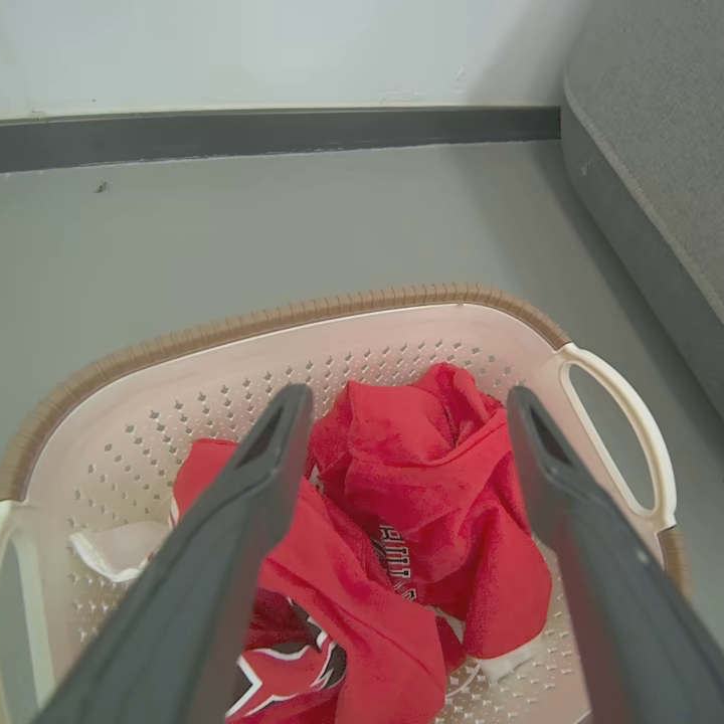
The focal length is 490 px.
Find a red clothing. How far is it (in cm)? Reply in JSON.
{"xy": [408, 443], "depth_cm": 26.0}
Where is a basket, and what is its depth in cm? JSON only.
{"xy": [181, 388], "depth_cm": 26.1}
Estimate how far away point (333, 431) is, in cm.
30.4
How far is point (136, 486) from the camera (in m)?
0.282
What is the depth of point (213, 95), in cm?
43.8
